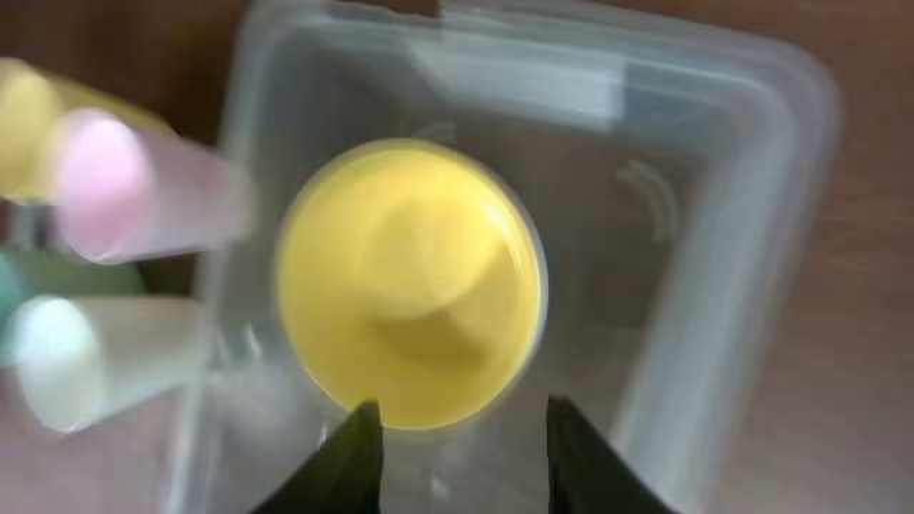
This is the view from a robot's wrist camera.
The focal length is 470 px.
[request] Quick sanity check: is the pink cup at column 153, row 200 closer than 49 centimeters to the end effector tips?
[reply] Yes
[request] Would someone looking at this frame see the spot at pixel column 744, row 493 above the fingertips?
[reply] No
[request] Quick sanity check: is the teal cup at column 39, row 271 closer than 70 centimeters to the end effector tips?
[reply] Yes
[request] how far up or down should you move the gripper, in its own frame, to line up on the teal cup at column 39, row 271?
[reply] 5.6 centimeters down
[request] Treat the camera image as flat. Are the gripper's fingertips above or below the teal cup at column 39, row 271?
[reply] Below
